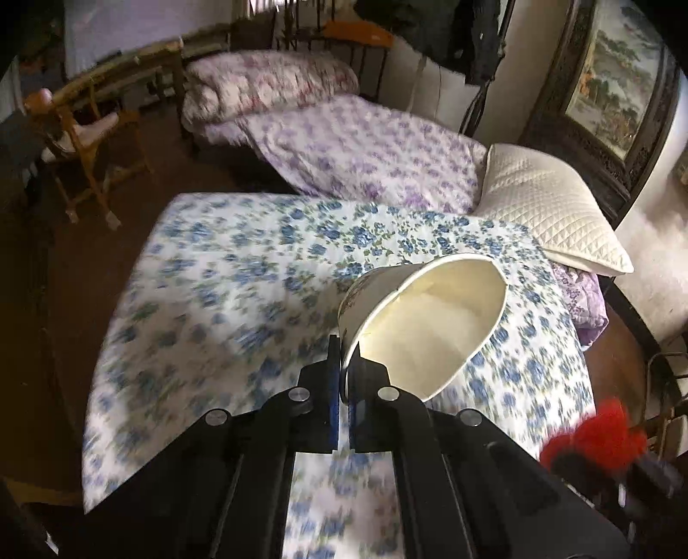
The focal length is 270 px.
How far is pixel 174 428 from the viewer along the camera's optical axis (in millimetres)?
133

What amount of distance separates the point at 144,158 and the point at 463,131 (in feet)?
5.40

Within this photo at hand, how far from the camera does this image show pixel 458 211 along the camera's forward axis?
575 mm

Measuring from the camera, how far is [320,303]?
212 millimetres

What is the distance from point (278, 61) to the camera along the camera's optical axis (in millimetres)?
926

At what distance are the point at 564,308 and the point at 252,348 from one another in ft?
1.13

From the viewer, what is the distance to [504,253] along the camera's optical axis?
0.933ft

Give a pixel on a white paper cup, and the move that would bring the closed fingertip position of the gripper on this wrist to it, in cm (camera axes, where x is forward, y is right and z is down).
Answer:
[426,317], offset (1.7, 4.8, -1.0)

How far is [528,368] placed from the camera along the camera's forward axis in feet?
0.63

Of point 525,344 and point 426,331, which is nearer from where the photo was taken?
point 426,331

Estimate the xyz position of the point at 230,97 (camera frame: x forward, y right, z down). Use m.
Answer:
(0.761, -0.428, -0.666)

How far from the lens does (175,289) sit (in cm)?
19.8

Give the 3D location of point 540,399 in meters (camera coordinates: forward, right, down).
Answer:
(0.172, 0.179, 0.113)

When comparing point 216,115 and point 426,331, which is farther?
point 216,115

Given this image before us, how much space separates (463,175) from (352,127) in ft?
1.58

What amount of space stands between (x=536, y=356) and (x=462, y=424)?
20.7 cm

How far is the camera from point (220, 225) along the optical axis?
0.25 metres

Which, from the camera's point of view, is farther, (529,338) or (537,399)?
(529,338)

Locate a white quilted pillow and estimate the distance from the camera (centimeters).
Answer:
(555,214), 42.0 centimeters
